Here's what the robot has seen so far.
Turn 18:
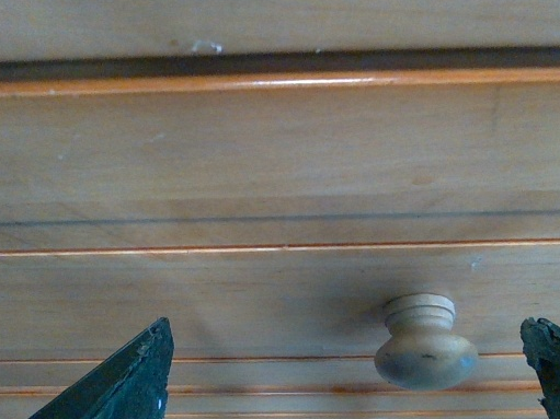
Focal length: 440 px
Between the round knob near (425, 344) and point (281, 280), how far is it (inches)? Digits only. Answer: 1.4
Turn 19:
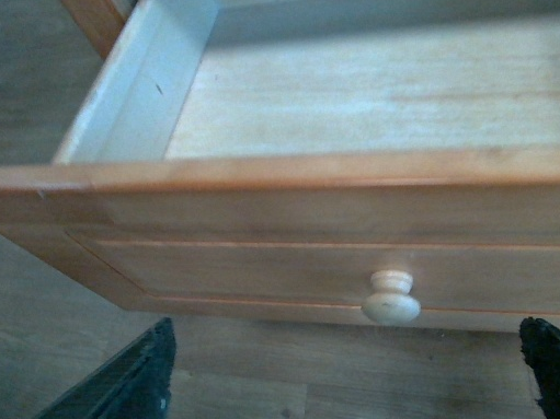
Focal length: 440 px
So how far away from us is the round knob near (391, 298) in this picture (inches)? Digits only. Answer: 6.8
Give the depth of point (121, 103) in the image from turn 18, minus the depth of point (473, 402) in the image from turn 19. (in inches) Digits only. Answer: -14.6
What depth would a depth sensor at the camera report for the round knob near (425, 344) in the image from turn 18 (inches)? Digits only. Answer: 3.7
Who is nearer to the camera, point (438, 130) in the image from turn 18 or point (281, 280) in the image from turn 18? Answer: point (438, 130) in the image from turn 18
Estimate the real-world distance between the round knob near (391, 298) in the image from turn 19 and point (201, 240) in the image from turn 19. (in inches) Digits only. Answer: 3.2
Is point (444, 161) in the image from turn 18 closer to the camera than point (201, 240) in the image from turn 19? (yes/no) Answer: yes
